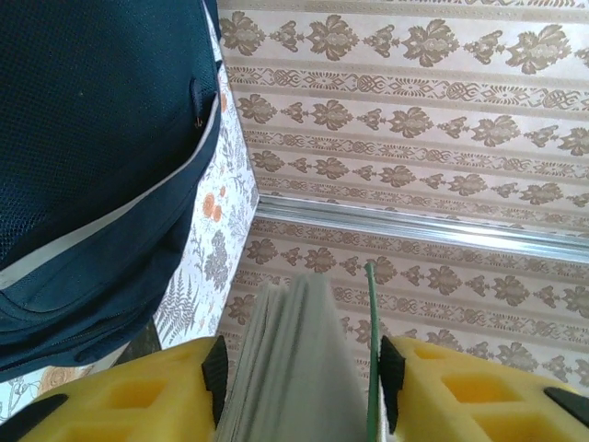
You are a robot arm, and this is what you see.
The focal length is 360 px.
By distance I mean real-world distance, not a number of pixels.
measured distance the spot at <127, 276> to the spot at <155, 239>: 3.6cm
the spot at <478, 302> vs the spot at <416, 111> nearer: the spot at <416, 111>
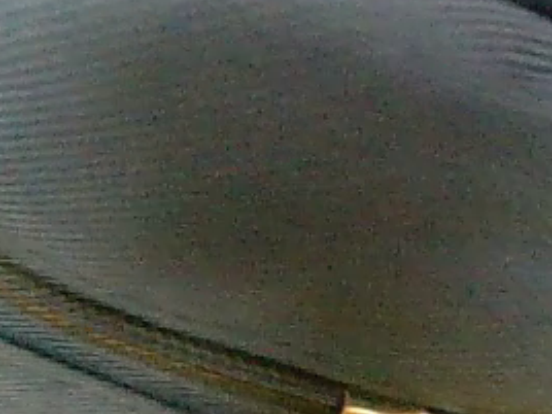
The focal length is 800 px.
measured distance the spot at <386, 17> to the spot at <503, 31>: 1.0cm
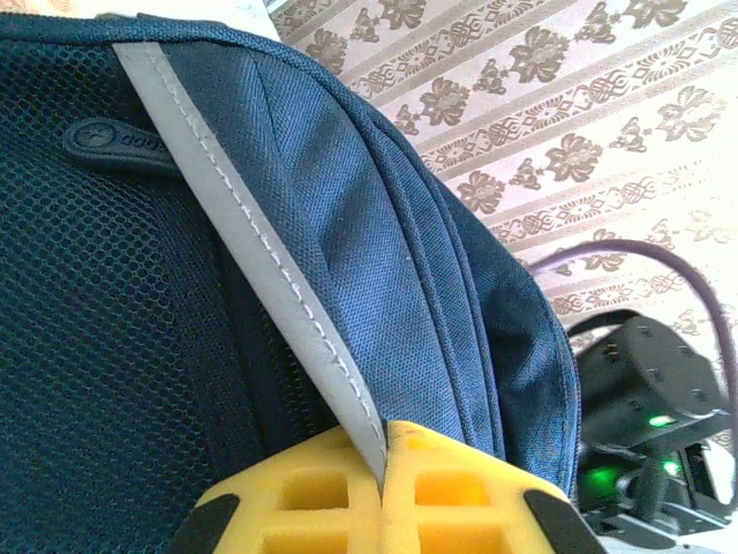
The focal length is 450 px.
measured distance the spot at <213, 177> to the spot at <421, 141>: 63.2cm
